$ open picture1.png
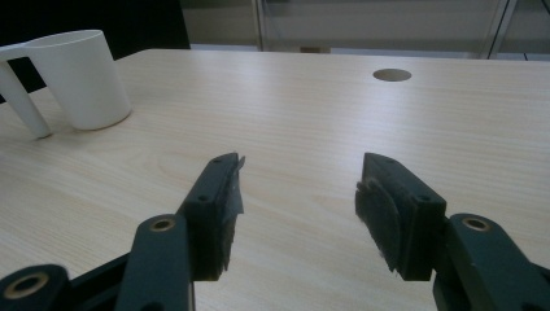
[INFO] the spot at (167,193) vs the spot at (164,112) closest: the spot at (167,193)
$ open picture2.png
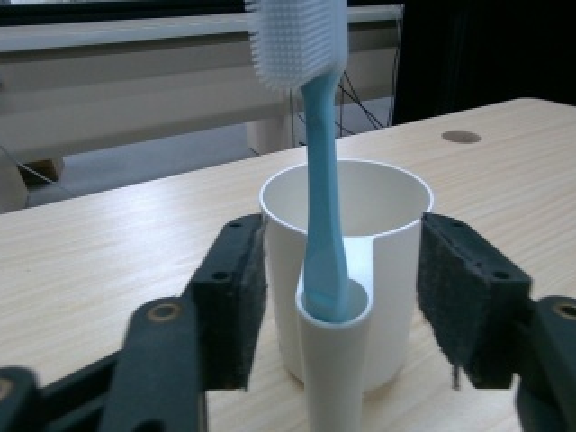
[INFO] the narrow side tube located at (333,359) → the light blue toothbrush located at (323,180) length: 5 cm
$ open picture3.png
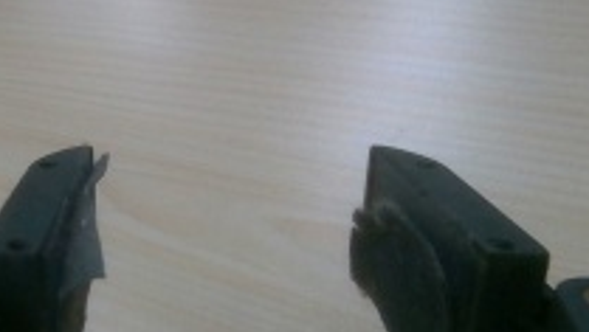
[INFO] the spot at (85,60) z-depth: 30 cm
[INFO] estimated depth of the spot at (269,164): 23 cm
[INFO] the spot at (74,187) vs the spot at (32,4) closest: the spot at (74,187)
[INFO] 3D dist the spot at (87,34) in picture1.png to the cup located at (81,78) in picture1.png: 7 cm
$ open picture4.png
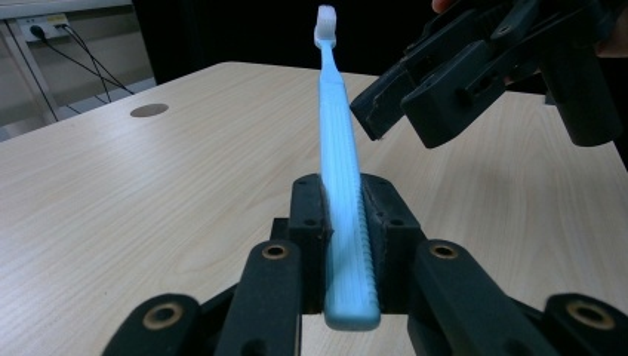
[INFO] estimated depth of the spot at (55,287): 19 cm
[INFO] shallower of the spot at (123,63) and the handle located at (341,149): the handle located at (341,149)
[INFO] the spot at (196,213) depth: 25 cm
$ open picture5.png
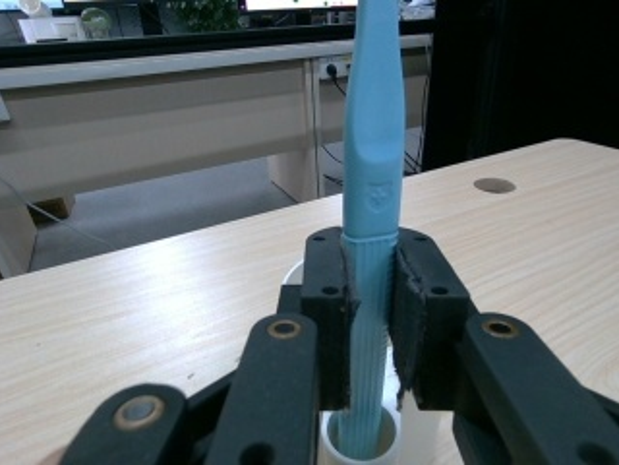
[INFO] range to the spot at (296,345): 7 cm
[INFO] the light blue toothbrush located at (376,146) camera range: 8 cm
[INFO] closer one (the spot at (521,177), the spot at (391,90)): the spot at (391,90)
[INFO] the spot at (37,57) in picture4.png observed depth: 127 cm
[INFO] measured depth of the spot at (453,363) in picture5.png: 8 cm
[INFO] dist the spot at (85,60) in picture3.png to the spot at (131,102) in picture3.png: 5 cm
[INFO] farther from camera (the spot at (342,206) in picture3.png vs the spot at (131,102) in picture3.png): the spot at (131,102) in picture3.png
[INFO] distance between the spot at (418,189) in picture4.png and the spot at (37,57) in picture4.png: 163 cm
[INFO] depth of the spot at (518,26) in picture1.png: 121 cm
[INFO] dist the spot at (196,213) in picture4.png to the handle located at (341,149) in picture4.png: 18 cm
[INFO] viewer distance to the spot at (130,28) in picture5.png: 181 cm
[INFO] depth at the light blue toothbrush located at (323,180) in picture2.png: 9 cm
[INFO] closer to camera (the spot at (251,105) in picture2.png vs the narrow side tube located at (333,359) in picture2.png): the narrow side tube located at (333,359) in picture2.png
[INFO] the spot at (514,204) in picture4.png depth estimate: 24 cm
